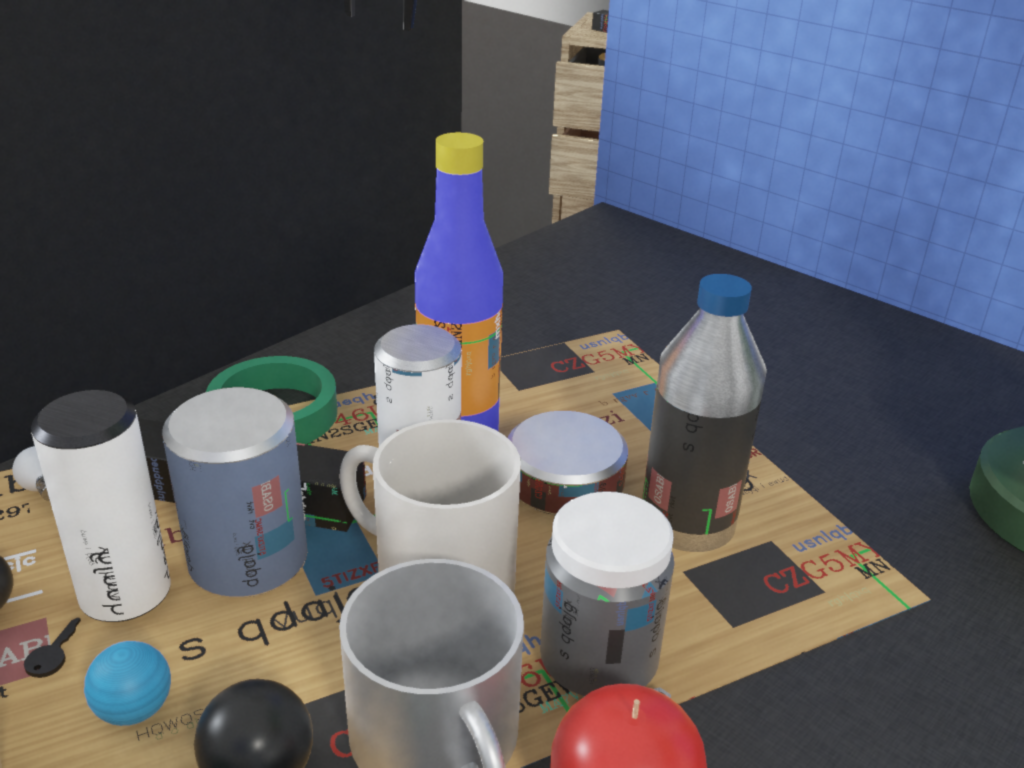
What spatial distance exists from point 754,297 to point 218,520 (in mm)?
588

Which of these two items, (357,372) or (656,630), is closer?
(656,630)

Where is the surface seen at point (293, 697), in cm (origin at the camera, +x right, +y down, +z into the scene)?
(-10.7, 15.4, 49.7)

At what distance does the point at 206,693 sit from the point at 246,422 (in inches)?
5.94

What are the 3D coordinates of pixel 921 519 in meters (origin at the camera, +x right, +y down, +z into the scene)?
(0.284, 0.094, 0.702)

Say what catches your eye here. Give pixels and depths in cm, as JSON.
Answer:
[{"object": "can", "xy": [237, 490], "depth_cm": 56.9}]

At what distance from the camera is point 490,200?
3.61 meters

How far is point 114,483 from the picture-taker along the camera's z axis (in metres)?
0.55

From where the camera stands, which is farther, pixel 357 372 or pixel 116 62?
pixel 116 62

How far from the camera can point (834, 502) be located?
715 mm

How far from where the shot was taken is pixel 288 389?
0.81 meters

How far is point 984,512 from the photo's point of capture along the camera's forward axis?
0.70m

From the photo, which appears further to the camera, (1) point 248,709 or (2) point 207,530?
(2) point 207,530

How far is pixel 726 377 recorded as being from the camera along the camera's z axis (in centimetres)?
59.7

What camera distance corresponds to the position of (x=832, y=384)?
847mm

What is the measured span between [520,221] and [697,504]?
9.490 ft

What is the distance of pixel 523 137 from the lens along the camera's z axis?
4.19 metres

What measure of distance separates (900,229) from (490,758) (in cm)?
68.5
